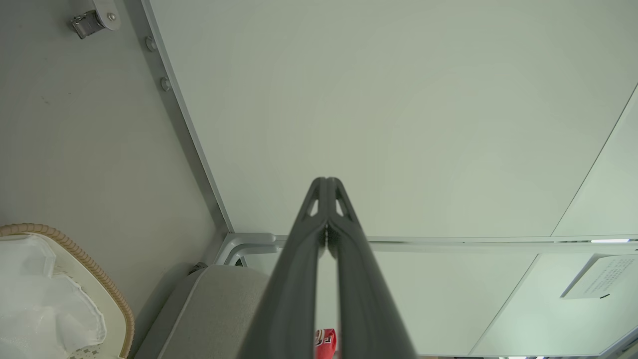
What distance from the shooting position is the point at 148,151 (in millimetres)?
592

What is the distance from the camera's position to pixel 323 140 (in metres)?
0.65

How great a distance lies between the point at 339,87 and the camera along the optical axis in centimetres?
56.5

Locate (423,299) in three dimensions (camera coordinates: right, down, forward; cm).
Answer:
(43.4, 53.4, 100.9)

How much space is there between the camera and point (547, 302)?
97.7 cm

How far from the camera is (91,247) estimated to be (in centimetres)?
44.5

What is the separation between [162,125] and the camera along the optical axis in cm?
64.0

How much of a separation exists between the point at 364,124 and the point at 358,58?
15.7cm

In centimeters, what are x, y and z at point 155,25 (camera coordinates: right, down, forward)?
(-35.8, -31.9, 51.2)

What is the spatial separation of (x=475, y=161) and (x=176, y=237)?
84.5cm

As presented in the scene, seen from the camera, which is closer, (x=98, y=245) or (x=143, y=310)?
(x=98, y=245)

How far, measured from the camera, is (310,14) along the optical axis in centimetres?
48.5

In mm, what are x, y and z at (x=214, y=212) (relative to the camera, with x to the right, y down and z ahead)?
(-385, 148, 882)

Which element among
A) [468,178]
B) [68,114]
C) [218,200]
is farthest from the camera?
[218,200]

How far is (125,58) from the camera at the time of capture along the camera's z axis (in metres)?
0.52

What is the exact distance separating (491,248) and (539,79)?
0.57 metres

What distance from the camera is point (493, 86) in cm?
51.7

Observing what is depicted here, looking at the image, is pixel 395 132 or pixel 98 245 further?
pixel 395 132

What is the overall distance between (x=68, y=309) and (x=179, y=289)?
11.57 inches

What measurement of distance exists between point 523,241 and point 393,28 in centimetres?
83.0

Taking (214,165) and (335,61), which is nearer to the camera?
(335,61)

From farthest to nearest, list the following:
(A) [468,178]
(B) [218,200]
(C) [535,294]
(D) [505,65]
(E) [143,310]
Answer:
1. (C) [535,294]
2. (B) [218,200]
3. (A) [468,178]
4. (E) [143,310]
5. (D) [505,65]

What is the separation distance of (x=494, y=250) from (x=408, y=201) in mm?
373
